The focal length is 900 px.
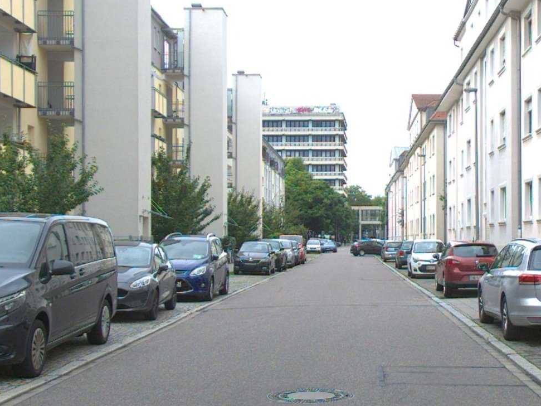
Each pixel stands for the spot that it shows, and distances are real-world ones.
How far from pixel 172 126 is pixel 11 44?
29947mm

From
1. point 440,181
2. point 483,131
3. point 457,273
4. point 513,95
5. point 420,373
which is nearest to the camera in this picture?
point 420,373

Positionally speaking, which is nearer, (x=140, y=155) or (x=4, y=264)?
(x=4, y=264)

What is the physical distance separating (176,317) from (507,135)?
21743mm

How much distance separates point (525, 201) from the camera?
113 feet

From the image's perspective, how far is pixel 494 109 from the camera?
1554 inches

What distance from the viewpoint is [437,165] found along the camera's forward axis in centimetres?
6964

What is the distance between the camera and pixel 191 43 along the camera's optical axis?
203 ft

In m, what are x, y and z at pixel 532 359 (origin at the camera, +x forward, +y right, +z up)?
(10.74, 3.21, -1.83)

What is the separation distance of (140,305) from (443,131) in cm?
5510

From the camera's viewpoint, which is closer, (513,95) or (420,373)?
(420,373)

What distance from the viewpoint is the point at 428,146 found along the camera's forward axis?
257 feet

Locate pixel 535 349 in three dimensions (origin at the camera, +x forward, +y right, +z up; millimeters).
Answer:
(11707, 3535, -1867)

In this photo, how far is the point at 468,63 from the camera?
46.3 m

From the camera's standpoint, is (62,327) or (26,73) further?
(26,73)

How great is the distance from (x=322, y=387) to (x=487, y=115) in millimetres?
34275

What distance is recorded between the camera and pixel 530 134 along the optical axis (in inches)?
1291

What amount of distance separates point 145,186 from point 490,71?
1627 centimetres

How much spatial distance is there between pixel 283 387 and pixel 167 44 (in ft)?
189

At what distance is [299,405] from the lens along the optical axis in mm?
8100

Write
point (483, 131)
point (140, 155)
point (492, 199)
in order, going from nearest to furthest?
point (140, 155)
point (492, 199)
point (483, 131)

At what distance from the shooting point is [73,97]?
42.8m

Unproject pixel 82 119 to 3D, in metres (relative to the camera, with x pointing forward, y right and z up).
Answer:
(37.63, -7.53, 3.20)
